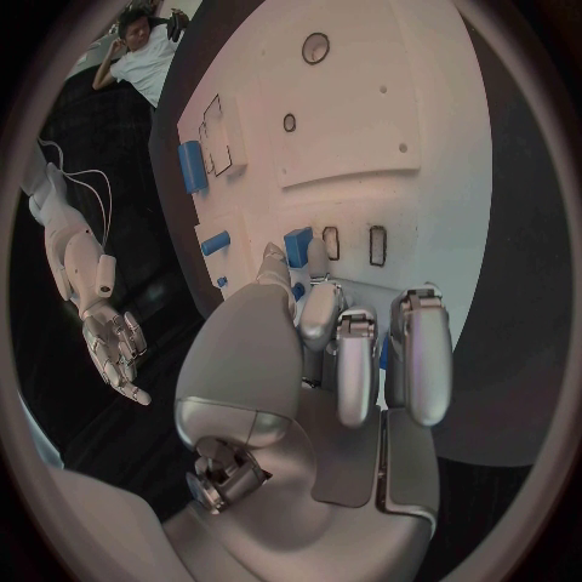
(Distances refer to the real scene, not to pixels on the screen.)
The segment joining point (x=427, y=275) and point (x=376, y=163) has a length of 7.1 cm.
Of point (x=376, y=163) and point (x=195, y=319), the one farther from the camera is point (x=195, y=319).
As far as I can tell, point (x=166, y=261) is 88.3 cm from the camera.
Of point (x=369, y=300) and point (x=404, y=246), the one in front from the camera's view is point (x=404, y=246).
